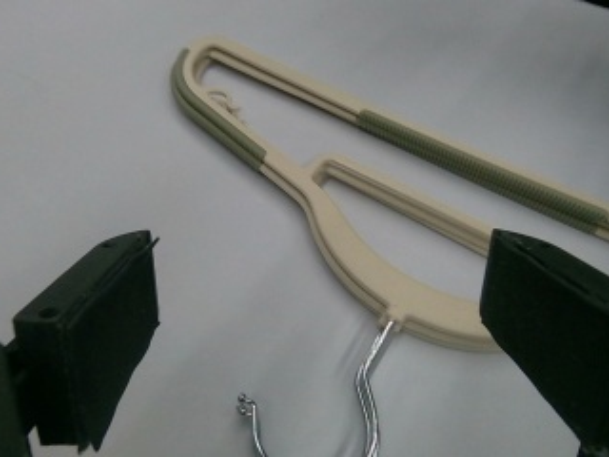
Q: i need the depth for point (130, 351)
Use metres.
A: 0.081 m
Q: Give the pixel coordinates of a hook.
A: (368, 395)
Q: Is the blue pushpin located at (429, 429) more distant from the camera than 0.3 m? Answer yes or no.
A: no blue pushpin in this image
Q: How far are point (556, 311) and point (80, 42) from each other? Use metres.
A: 0.349 m
